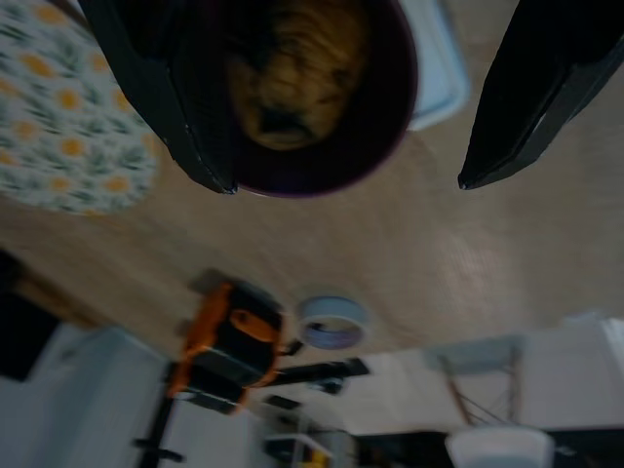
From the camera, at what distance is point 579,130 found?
0.819 feet

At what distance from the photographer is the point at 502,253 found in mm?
337

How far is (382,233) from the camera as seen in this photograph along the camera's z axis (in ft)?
1.083

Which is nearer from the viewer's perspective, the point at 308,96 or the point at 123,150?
the point at 308,96

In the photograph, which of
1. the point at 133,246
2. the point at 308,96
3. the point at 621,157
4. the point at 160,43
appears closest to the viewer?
the point at 160,43

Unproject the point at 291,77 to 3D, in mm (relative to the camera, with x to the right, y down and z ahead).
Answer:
(-8, -63, 153)

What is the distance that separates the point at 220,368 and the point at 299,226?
0.152 meters

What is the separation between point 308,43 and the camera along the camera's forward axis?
0.146 m

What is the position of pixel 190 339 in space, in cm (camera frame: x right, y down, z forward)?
(-11.2, 9.6, 36.1)

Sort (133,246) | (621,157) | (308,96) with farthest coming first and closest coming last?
(133,246)
(621,157)
(308,96)

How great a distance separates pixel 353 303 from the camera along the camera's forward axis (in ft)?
1.328

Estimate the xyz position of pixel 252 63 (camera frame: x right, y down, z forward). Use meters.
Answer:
(-0.023, -0.069, 0.154)

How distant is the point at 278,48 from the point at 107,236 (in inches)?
11.09

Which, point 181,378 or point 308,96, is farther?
point 181,378

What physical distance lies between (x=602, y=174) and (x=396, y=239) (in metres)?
0.154

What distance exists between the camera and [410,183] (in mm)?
290

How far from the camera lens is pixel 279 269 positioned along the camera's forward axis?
0.374 meters

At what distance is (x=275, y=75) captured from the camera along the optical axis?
153 millimetres

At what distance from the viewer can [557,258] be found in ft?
1.108

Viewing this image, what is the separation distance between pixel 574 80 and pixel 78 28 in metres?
0.258

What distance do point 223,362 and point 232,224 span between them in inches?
4.94

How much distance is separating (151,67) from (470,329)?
0.437 m

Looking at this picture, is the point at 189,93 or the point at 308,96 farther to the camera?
the point at 308,96
